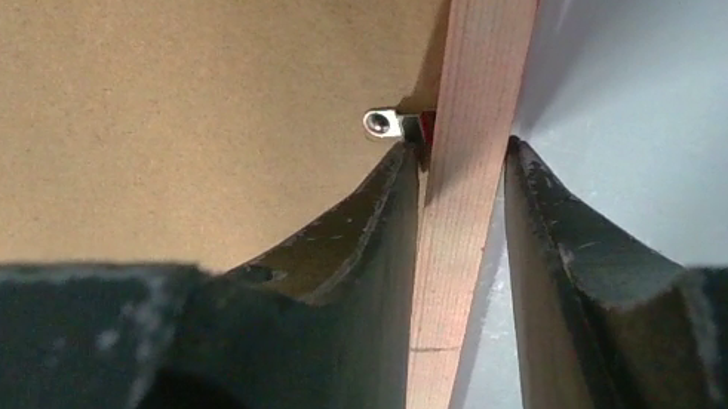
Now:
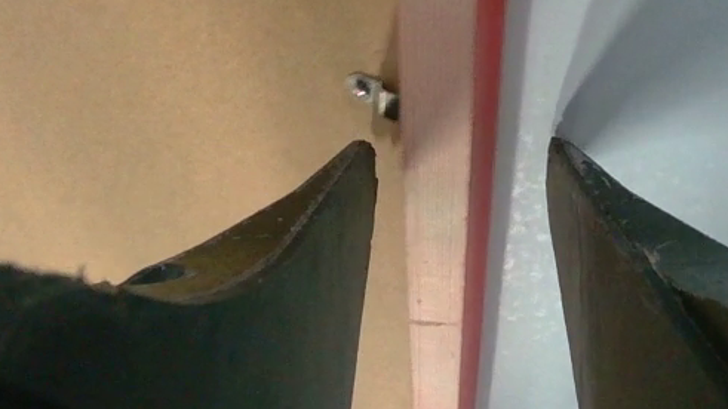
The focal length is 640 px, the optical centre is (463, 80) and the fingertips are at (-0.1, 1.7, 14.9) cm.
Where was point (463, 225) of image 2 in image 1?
[478, 254]
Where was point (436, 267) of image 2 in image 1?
[443, 296]
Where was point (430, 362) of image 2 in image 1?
[424, 387]
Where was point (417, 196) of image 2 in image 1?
[434, 228]
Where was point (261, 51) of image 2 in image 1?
[269, 86]
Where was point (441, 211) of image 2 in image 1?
[457, 241]
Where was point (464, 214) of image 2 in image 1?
[482, 243]
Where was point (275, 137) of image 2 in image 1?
[272, 172]
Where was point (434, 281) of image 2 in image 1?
[439, 310]
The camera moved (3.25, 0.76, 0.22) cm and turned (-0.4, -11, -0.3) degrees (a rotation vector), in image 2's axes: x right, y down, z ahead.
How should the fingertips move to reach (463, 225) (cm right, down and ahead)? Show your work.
Same point in image 1: (478, 254)
Lens distortion: small
Without the rotation = (478, 254) rotated by (0.4, 11, 0.3) degrees = (602, 254)
Disparity in x = 602 - 463 = 139 px
Pixels from centre = 602 - 463 = 139 px
Depth = (focal length * move right - pixels from centre * move ahead) / disparity = (640 * 3.25 - 139 * 0.22) / 139 = (2080 - 30.58) / 139 = 2049.42 / 139 = 14.7 cm
Right of the camera = (x - centre x) * depth / focal length = (463 - 463) * 14.7 / 640 = 0.0 cm
Down from the camera = (y - centre y) * depth / focal length = (225 - 80) * 14.7 / 640 = 3.3 cm
Offset = (right, down, depth) - fingertips = (0.0, 3.3, 14.7) - (-0.1, 1.7, 14.9) = (0.1, 1.6, -0.2) cm
Between the fingers? yes
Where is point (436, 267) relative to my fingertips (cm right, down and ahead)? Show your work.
Same point in image 1: (443, 296)
Lens distortion: small
Without the rotation = (443, 296) rotated by (0.4, 11, 0.3) degrees = (566, 294)
Disparity in x = 566 - 436 = 130 px
Pixels from centre = 566 - 463 = 103 px
Depth = (focal length * move right - pixels from centre * move ahead) / disparity = (640 * 3.25 - 103 * 0.22) / 130 = (2080 - 22.66) / 130 = 2057.34 / 130 = 15.8 cm
Right of the camera = (x - centre x) * depth / focal length = (436 - 463) * 15.8 / 640 = -0.7 cm
Down from the camera = (y - centre y) * depth / focal length = (267 - 80) * 15.8 / 640 = 4.6 cm
Offset = (right, down, depth) - fingertips = (-0.7, 4.6, 15.8) - (-0.1, 1.7, 14.9) = (-0.6, 2.9, 0.9) cm
Between the fingers? no
